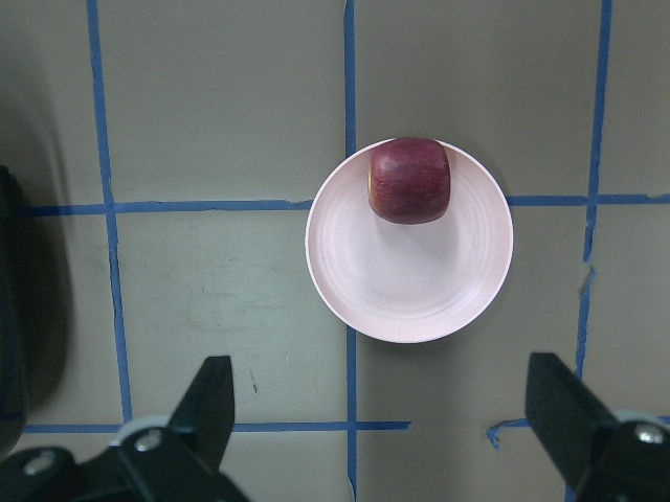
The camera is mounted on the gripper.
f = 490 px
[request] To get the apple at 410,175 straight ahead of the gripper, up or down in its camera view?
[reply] In the picture, up.
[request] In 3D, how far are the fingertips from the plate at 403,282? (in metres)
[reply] Approximately 0.336 metres.
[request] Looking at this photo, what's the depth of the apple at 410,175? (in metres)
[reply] 0.403 metres from the camera.
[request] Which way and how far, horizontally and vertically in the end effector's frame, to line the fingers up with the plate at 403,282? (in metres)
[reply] You'd move 0.041 metres to the right and 0.064 metres down.
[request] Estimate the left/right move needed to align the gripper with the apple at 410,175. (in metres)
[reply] That's 0.038 metres to the right.
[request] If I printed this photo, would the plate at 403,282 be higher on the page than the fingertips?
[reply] Yes.
